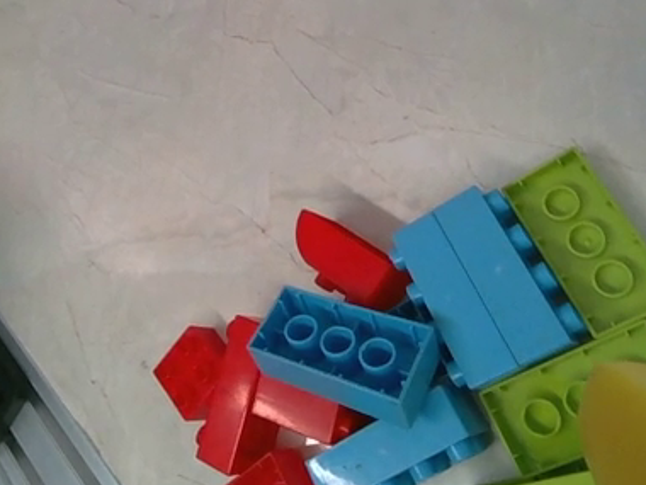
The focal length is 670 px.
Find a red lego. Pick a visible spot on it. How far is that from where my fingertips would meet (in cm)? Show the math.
Where the fingertips would meet: pixel (245, 400), depth ≈ 9.3 cm
Red lego: pixel (354, 269), depth ≈ 26.9 cm
Forward = object depth - fingertip depth = 26.9 - 9.3 = 17.6 cm
Right of the fingertips ≈ 4.7 cm
Down from the fingertips ≈ 1.4 cm
Total distance = √(forward² + right² + down²) = √(17.6² + 4.7² + 1.4²) = 18.3 cm
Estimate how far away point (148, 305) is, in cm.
36.3
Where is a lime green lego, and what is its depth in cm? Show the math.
Pixel: (607, 269)
Edge pixels: (542, 166), (640, 319)
Size in the image = √((640 - 542)² + (319 - 166)²) = 182 px
Physical size ≈ 6.4 cm
Distance = focal length × physical size / size in the image = 670 × 6.4 / 182 = 23.6 cm
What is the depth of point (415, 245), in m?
0.258
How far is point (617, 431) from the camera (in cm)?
8.5
